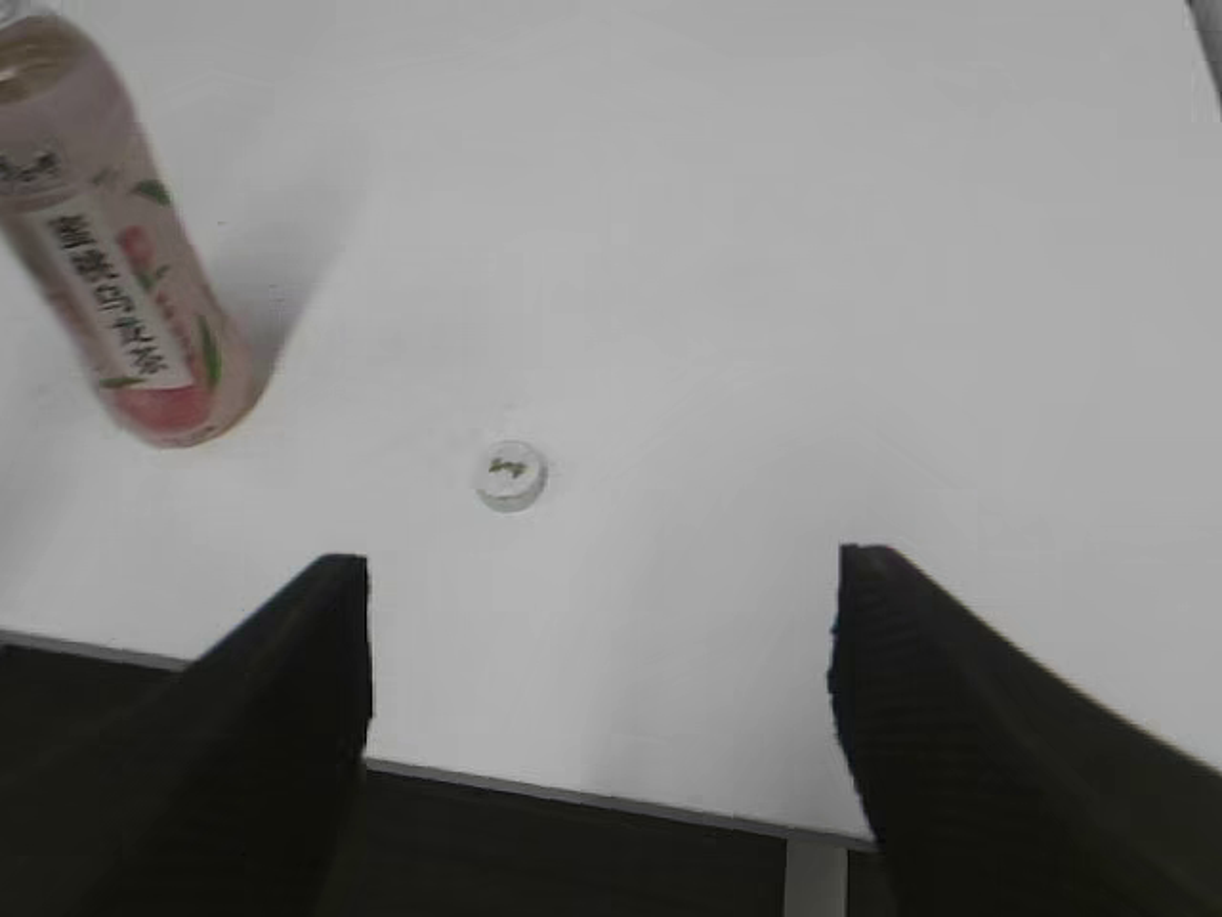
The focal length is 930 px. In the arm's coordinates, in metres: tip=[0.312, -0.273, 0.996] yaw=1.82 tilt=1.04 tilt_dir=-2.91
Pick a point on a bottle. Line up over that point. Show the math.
Bottle: at (90, 224)
Spot straight below the gripper: (575, 910)
Gap right in the image ≈ -0.177 m
Gap up in the image ≈ 0.211 m
Image right, in the arm's axes = (cos(yaw), sin(yaw)) = (cos(1.82), sin(1.82)) = (-0.247, 0.969)
Image up, in the arm's axes = (-sin(yaw), cos(yaw)) = (-0.969, -0.247)
Move = gap right * image right + gap up * image up = -0.177 * (-0.247, 0.969) + 0.211 * (-0.969, -0.247) = (-0.161, -0.224) m
Goal = tip + move = (0.312, -0.273) + (-0.161, -0.224) = (0.151, -0.497) m
Distance to move = sqrt((-0.161)^2 + (-0.224)^2) = 0.276 m
Already lined up (within 0.02 m)? 0.276 >= 0.02, so no
